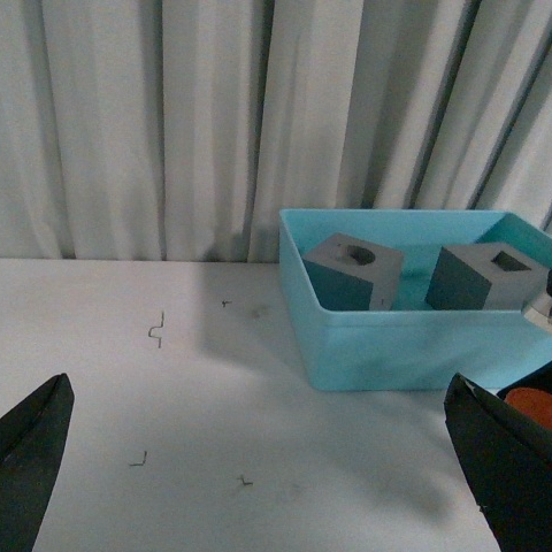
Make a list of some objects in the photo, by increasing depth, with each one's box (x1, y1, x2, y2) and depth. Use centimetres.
gray block: [302, 233, 404, 310]; 49.2 cm
gray block: [425, 243, 547, 310]; 49.6 cm

